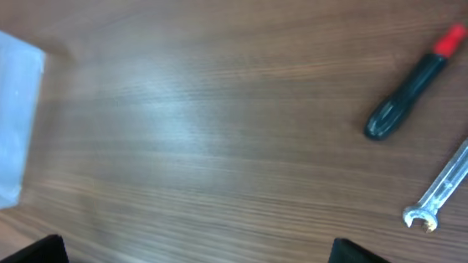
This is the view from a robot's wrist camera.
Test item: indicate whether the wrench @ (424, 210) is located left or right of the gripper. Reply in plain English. For alignment with the wrench @ (424, 210), the direction of travel is right.
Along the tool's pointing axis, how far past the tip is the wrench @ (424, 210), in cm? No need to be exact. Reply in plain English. To be level with the wrench @ (424, 210), the gripper must still advance 10 centimetres.
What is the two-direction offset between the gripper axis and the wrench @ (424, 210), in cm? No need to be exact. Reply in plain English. To line the gripper up with the wrench @ (424, 210) in its own frame, it should move 18 centimetres to the right and 6 centimetres down.
